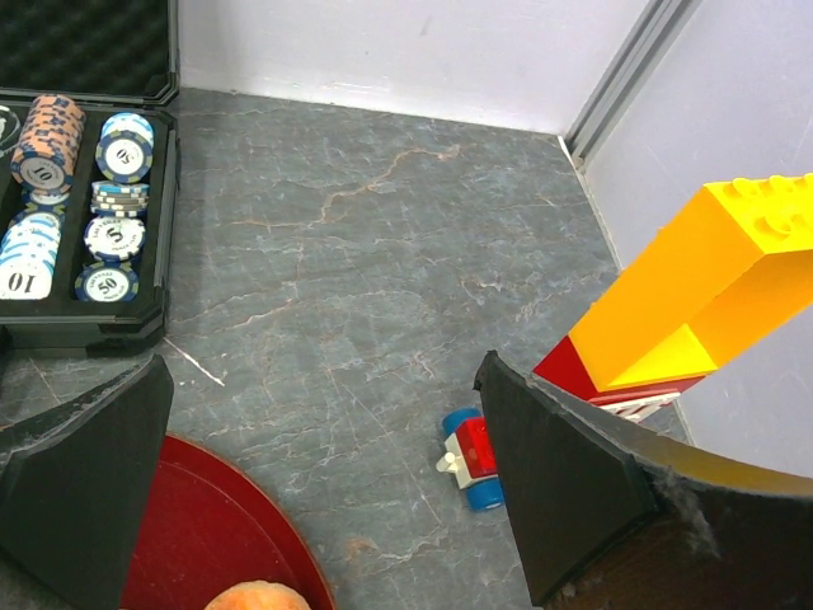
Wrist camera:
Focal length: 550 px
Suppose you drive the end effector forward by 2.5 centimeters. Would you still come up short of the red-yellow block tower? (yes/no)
Yes

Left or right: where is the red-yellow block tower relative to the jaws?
Right

